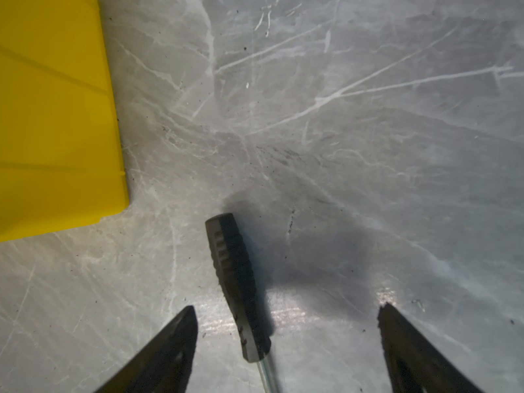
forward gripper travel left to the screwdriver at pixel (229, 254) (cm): 2.5
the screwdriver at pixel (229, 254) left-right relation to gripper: left
